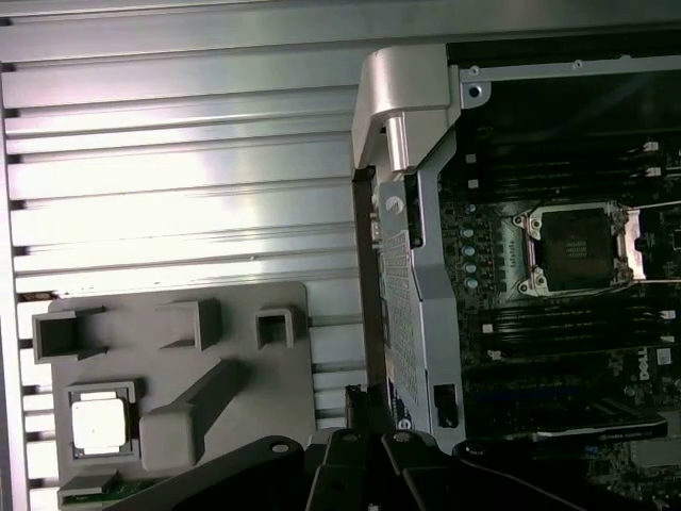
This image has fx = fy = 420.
Give the depth of the grey fixture plate at pixel <246, 352> relative to the camera. 35.5 cm.
The cpu at pixel <99, 423> — depth? Somewhere near 33.7 cm.
Which of the surface at <445, 300> and the surface at <623, 357> is at the front, depth-wise? The closer one is the surface at <445, 300>.
Using depth, how far is the grey fixture plate at pixel <246, 352> from the surface at <445, 300>? Somewhere around 21.3 cm.
Tell me the distance from the viewpoint to the surface at <266, 220>. Roughly 36.1 cm.
Could you estimate how far the surface at <185, 159> is from the camera? Estimated at 36.1 cm.
What's the depth to the surface at <45, 30>? About 36.1 cm.
What is the distance between the camera and the surface at <98, 150>? Somewhere near 36.1 cm.
